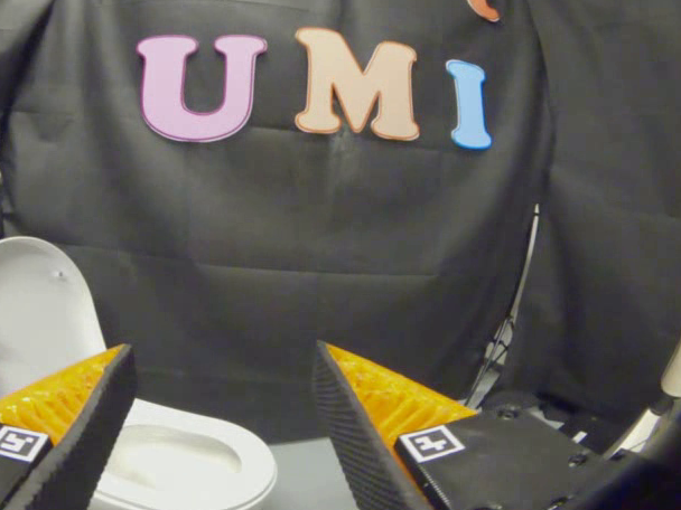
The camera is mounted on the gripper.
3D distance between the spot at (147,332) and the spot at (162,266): 204 mm
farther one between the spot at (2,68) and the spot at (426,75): The spot at (426,75)
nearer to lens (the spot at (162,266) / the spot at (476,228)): The spot at (162,266)
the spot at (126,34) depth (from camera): 623 mm
